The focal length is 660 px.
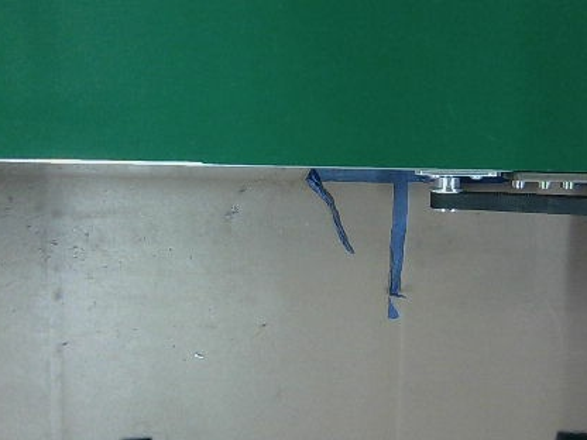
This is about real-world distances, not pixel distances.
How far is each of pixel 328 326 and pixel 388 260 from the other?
0.07m

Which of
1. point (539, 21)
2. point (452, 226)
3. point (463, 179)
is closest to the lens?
point (539, 21)

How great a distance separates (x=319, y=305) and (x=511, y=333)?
13.8cm

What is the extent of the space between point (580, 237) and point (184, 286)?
0.924 ft

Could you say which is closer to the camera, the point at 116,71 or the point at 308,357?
the point at 116,71

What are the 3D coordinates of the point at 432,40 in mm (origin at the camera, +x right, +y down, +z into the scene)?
(79, -103, 373)

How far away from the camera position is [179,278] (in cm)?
47.4

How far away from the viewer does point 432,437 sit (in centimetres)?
47.8

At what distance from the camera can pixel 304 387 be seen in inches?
18.85

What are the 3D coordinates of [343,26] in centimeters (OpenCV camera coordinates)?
(2.9, -11.1, 37.5)

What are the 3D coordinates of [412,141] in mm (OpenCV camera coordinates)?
(69, -45, 378)

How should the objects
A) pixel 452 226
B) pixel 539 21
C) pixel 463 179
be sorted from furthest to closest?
pixel 452 226
pixel 463 179
pixel 539 21

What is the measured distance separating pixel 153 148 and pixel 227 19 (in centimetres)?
8.7

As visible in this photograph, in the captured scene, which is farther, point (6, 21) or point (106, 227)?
point (106, 227)

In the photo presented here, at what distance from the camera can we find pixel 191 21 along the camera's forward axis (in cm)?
38.0

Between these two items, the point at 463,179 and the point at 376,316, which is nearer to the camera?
the point at 463,179

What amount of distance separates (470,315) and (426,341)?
36 mm

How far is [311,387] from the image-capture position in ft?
1.57

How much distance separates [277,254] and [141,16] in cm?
18.4

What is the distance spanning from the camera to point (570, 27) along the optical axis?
36.8cm

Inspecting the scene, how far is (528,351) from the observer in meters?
0.47

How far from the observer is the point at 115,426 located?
491 mm

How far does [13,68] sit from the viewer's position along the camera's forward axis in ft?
1.27
